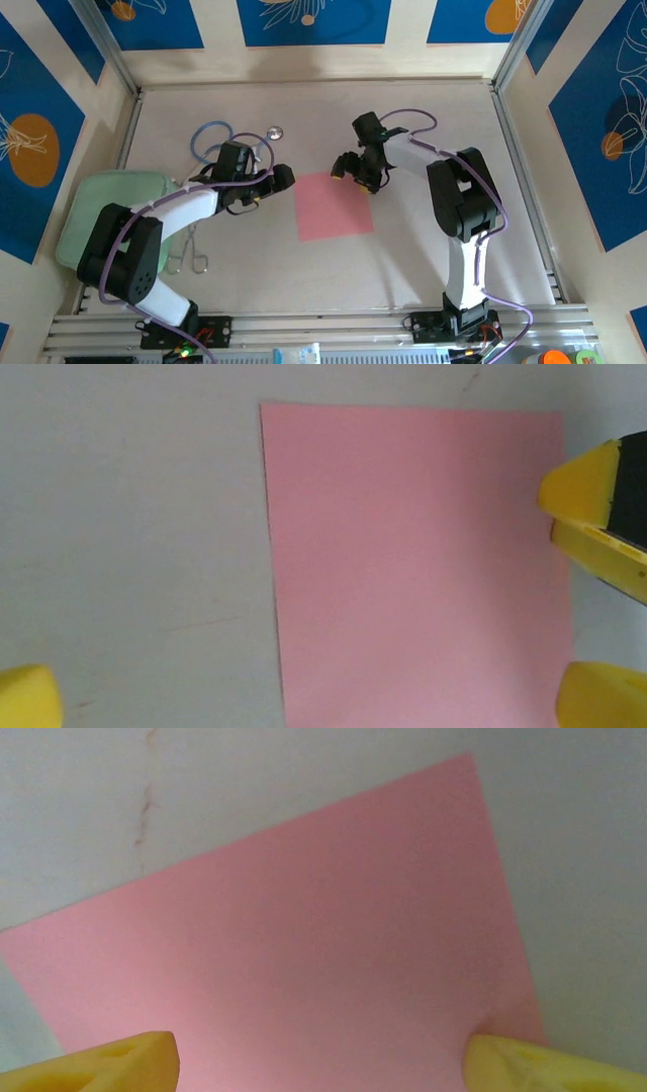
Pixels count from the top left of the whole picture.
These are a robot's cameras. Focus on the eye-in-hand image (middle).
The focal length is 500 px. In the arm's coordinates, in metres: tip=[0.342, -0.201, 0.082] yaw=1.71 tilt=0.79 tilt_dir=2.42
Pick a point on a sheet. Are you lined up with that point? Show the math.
Sheet: at (419, 606)
Where the gripper would land if lowered vertically: (171, 631)
Gap right in the picture ≈ 0.107 m
Gap up in the picture ≈ -0.005 m, after correcting for the viewing angle (in raw pixels, the point is above the landing spot)
Picture right, in the arm's axes = (cos(yaw), sin(yaw)) = (cos(1.71), sin(1.71)) = (-0.139, 0.990)
Picture up, in the arm's axes = (-sin(yaw), cos(yaw)) = (-0.990, -0.139)
Move = gap right * picture right + gap up * picture up = 0.107 * (-0.139, 0.990) + (-0.005) * (-0.990, -0.139) = (-0.010, 0.107) m
Target = tip + move = (0.342, -0.201) + (-0.010, 0.107) = (0.332, -0.094) m
Distance to move = sqrt((-0.010)^2 + 0.107^2) = 0.107 m
Lined up (within 0.02 m)? 0.107 >= 0.02, so no
